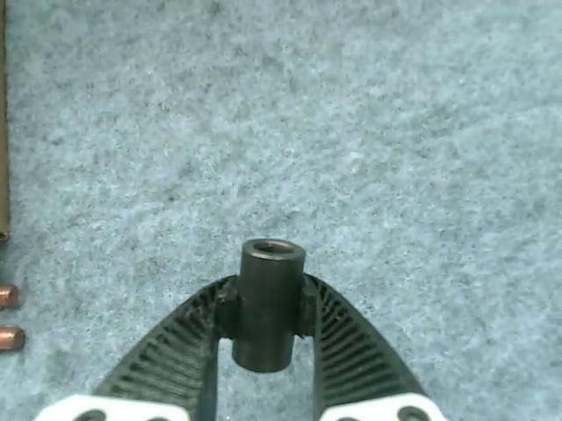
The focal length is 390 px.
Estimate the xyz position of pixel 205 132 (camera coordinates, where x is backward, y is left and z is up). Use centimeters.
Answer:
(-18.2, 4.0, 3.6)

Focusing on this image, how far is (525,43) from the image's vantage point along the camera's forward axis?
161mm

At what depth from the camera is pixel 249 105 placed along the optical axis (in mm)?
180

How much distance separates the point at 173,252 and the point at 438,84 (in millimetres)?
133

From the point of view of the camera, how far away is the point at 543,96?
15.6 centimetres

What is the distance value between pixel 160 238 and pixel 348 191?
3.35 inches

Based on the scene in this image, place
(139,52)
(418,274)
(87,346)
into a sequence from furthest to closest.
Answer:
1. (139,52)
2. (87,346)
3. (418,274)

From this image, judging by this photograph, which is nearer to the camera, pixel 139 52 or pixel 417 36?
pixel 417 36

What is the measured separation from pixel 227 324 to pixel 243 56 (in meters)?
0.128

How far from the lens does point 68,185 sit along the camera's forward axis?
0.628 feet

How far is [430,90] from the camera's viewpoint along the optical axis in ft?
0.541

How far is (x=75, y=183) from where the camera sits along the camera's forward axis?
0.626ft

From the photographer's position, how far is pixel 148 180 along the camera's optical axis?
18.3 centimetres

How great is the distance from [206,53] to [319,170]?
0.081 m

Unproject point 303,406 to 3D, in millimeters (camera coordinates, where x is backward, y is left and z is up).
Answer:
(-152, -5, -75)

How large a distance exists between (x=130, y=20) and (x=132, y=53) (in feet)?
0.064

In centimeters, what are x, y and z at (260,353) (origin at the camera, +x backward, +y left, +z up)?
(-11.1, 0.9, -4.0)

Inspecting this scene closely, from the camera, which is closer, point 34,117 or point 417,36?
point 417,36

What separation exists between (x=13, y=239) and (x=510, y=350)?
222 millimetres

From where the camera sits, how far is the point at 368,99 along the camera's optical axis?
0.556 feet

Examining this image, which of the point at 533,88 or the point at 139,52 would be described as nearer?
the point at 533,88

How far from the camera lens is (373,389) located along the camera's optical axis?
0.263ft

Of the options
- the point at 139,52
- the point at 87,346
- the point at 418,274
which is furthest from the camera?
the point at 139,52
